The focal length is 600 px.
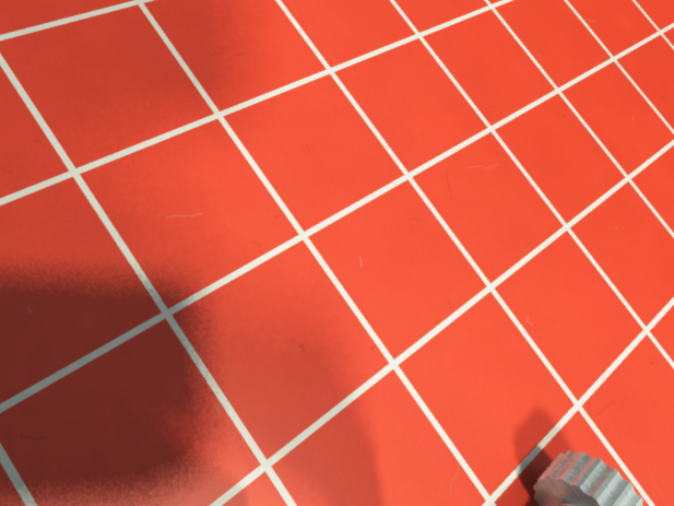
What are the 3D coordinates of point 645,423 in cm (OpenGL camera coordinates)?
(9.1, -5.0, -17.6)

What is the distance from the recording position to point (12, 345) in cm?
12.5

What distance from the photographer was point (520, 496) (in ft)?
0.502

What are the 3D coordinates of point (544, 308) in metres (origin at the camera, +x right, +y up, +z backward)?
(0.063, -0.017, -0.179)

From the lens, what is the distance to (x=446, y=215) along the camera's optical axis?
17.9 centimetres

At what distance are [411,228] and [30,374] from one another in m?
0.103

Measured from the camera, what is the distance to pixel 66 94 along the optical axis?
0.494ft

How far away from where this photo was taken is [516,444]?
0.520 ft

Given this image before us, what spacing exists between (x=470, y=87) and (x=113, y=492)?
0.162 meters

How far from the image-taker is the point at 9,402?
4.77 inches

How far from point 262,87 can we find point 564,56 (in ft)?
0.417

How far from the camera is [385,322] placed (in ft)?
0.519

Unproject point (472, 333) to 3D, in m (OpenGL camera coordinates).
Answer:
(0.038, -0.023, -0.167)

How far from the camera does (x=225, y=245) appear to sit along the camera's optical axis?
0.150 m

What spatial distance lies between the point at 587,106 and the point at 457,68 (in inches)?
2.22

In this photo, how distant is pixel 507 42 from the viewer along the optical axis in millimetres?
221
